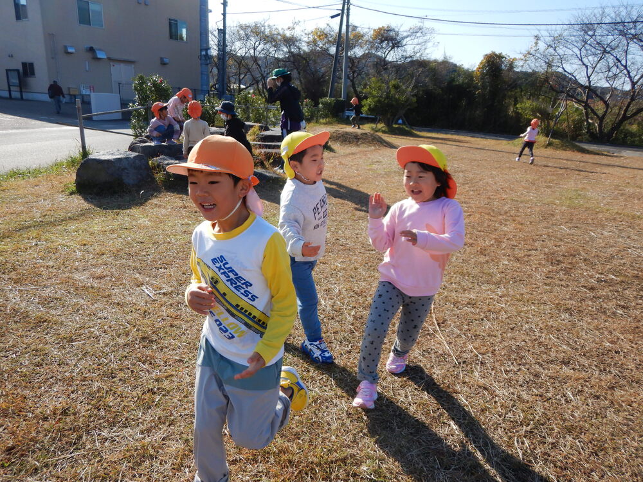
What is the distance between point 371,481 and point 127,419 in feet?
4.50

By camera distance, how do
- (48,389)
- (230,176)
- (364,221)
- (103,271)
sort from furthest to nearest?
1. (364,221)
2. (103,271)
3. (48,389)
4. (230,176)

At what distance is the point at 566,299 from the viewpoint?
13.4 ft

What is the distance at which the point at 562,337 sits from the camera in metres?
3.40

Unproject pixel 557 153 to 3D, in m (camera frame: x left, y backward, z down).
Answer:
(-10.08, -17.52, -3.75)

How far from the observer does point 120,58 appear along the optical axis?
1013 inches

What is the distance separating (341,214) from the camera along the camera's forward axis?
6.53m

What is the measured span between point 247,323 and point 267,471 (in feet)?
2.87

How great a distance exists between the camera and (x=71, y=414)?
230cm

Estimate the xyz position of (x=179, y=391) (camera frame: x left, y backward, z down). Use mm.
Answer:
(874, -2525, 926)

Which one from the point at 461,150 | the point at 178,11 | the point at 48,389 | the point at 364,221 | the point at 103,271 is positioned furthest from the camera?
the point at 178,11

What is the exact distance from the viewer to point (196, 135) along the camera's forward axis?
677 centimetres

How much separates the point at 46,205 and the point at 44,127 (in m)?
11.5

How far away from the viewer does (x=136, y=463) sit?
205 centimetres

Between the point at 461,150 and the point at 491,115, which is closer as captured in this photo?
the point at 461,150

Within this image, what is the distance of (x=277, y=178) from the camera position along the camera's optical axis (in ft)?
25.9

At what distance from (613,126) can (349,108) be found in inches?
620

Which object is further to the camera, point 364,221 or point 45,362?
point 364,221

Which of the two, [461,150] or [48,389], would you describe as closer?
[48,389]

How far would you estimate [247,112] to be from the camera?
15.7m

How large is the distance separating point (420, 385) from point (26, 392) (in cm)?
243

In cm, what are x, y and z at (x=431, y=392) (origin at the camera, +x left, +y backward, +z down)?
(-72, -267, 99)

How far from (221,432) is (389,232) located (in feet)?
4.63
